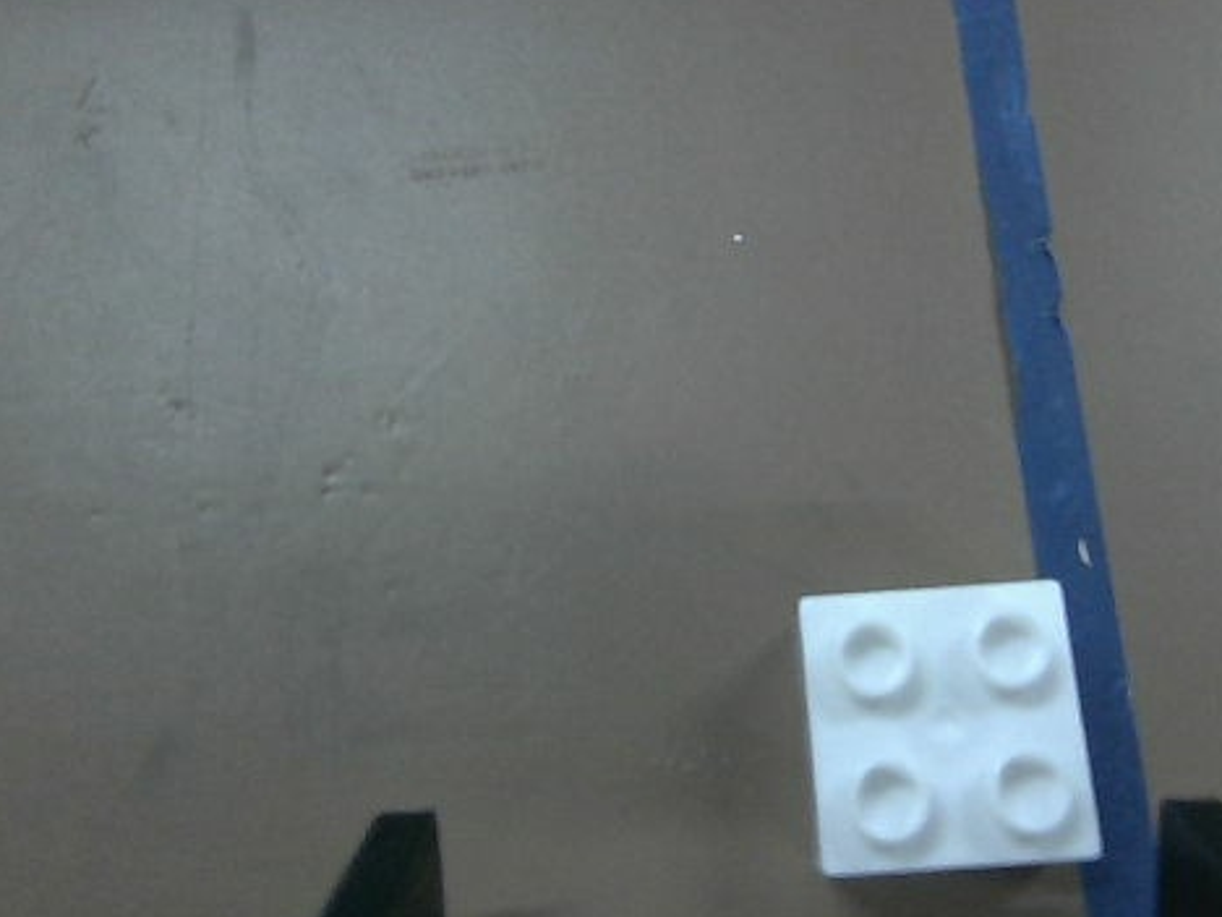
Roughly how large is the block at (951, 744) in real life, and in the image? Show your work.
Physical size ≈ 3.1 cm
Opposite edges: (940, 589), (960, 865)
Size in pixels = √((960 - 940)² + (865 - 589)²) = 277 px
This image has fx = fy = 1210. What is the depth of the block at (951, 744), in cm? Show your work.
Depth = focal length × physical size / size in pixels = 1210 × 3.1 / 277 = 13.5 cm
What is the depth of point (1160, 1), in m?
0.196
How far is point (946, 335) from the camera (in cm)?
17.9
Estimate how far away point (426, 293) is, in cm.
18.3
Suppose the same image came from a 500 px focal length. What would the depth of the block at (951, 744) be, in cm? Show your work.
Depth = focal length × physical size / size in pixels = 500 × 3.1 / 277 = 5.6 cm
